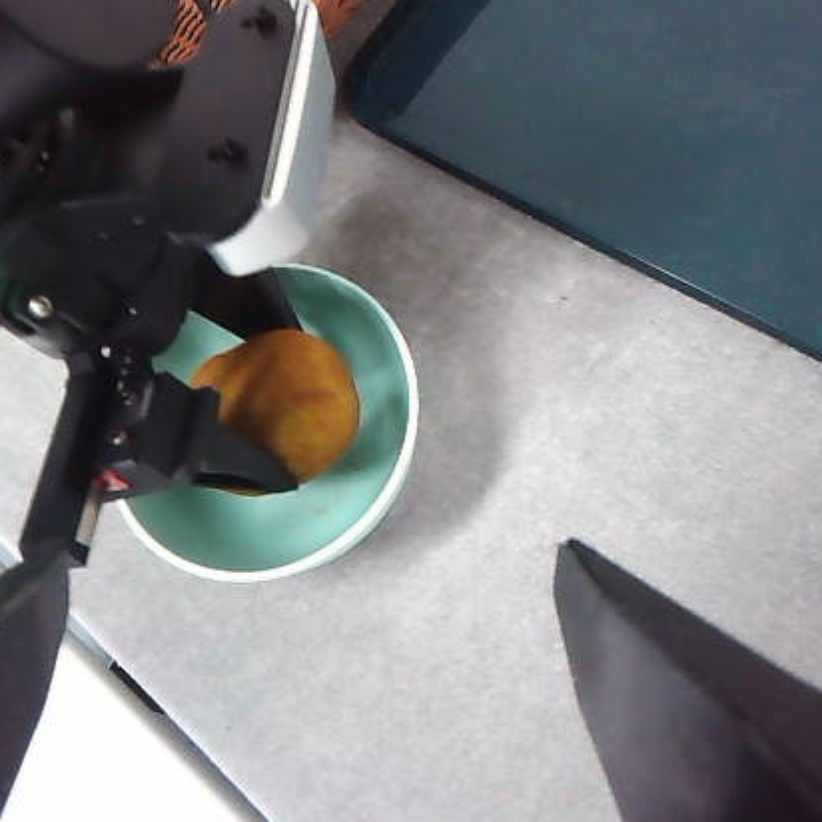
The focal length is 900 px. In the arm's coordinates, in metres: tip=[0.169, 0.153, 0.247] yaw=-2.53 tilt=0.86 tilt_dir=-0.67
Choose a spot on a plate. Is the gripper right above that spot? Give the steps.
Plate: at (655, 100)
Spot straight below the gripper: (513, 705)
Gap right in the image ~ 0.082 m
Gap up in the image ~ 0.237 m
Image right, in the arm's axes = (cos(yaw), sin(yaw)) = (cos(-2.53), sin(-2.53)) = (-0.819, -0.574)
Image up, in the arm's axes = (-sin(yaw), cos(yaw)) = (0.574, -0.819)
Move = gap right * image right + gap up * image up = 0.082 * (-0.819, -0.574) + 0.237 * (0.574, -0.819) = (0.069, -0.241) m
Target = tip + move = (0.169, 0.153) + (0.069, -0.241) = (0.238, -0.088) m
Distance to move = sqrt(0.069**2 + (-0.241)**2) = 0.251 m
Lined up (within 0.02 m)? 0.251 >= 0.02, so no
